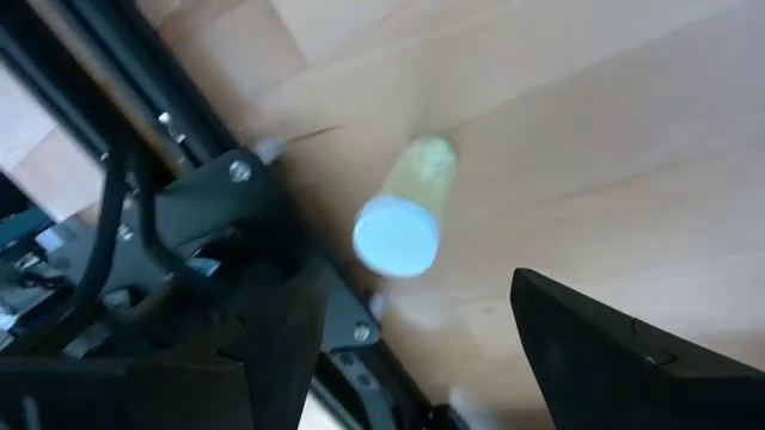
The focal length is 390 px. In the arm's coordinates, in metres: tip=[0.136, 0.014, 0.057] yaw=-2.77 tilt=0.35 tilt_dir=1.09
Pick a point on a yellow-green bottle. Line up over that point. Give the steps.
Yellow-green bottle: at (407, 209)
Spot straight below the gripper: (431, 253)
Offset right in the picture ≈ -0.008 m
Offset up in the picture ≈ 0.014 m
Picture right, in the arm's axes = (cos(yaw), sin(yaw)) = (cos(-2.77), sin(-2.77)) = (-0.932, -0.363)
Picture up, in the arm's axes = (-sin(yaw), cos(yaw)) = (0.363, -0.932)
Move = offset right × picture right + offset up × picture up = -0.008 × (-0.932, -0.363) + 0.014 × (0.363, -0.932) = (0.013, -0.010) m
Target = tip + move = (0.136, 0.014) + (0.013, -0.010) = (0.149, 0.004) m
Distance to move = √(0.013² + (-0.010)²) = 0.016 m
Lined up to begin with (within 0.02 m)? 0.016 < 0.02, so yes
